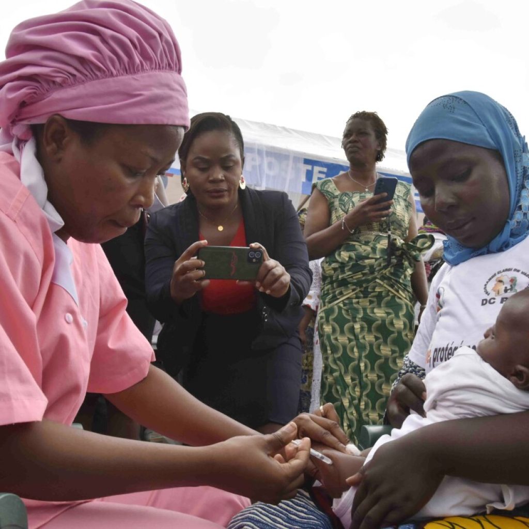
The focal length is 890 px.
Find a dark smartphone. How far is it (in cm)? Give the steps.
Pixel: (230, 262)
Endpoints: (198, 258), (261, 263)
Span in pixels = sqrt((261 - 198)^2 + (263 - 258)^2) = 63 px
True span ≈ 16.2 cm
Depth = focal length * true span / span in pixels = 890 * 16.2 / 63 = 228.9 cm
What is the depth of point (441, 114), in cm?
186.2
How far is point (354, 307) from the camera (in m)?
2.805
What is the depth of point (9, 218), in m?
1.526
